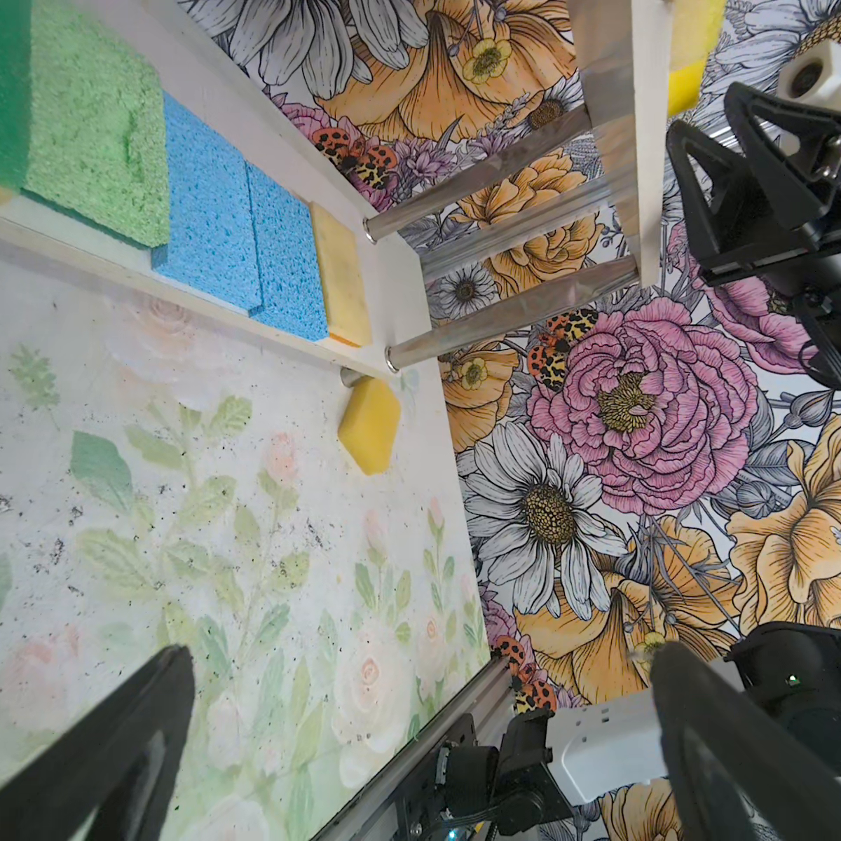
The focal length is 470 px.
Need depth of the golden yellow sponge at (337, 243) from the camera. A rough figure will do. Use a full sentence. The camera sees the golden yellow sponge at (337, 243) at a depth of 452 millimetres.
The gripper should point straight at the golden yellow sponge at (337, 243). How far must it move in each in-plane direction? A rough figure will do. Use a full sentence. The lateral and vertical move bringing the gripper in line with the golden yellow sponge at (337, 243) is 78 millimetres left and 14 millimetres up.
